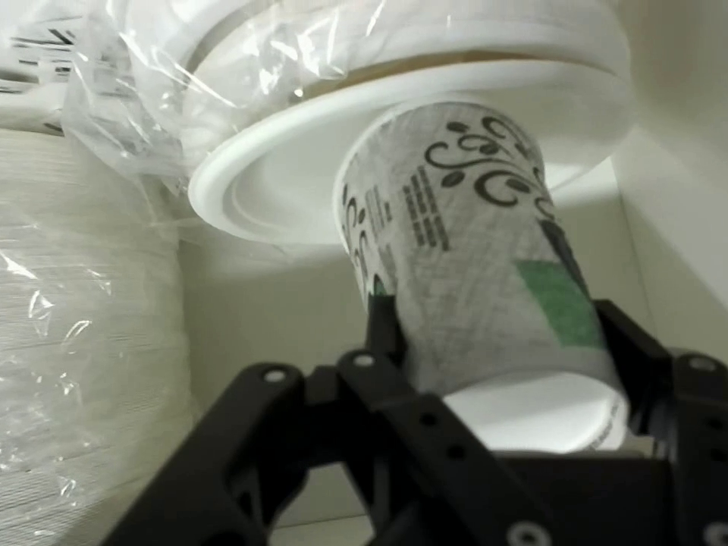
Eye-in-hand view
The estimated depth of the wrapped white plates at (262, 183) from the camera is 29cm.
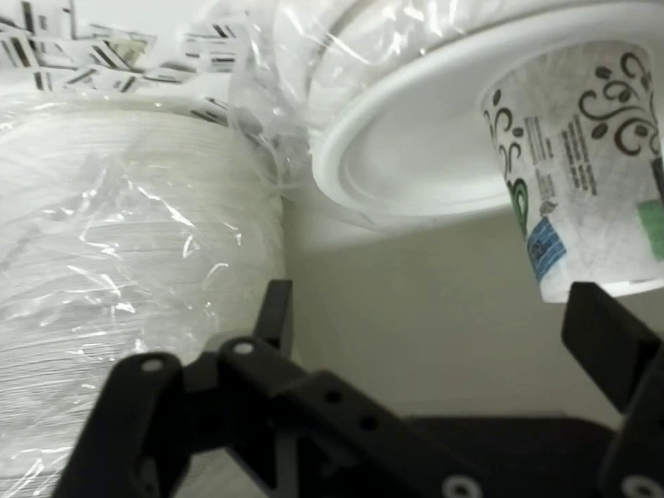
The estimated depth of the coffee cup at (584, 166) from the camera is 22cm.
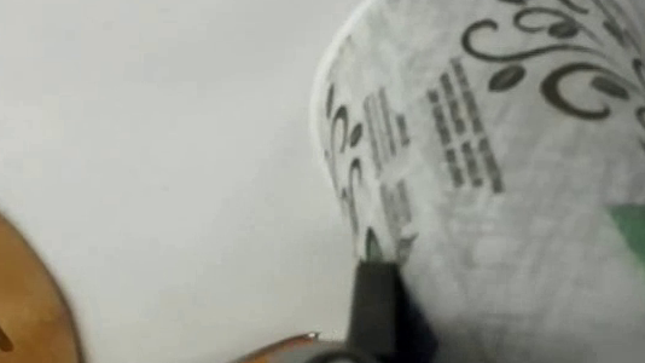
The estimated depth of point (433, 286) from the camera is 15cm.
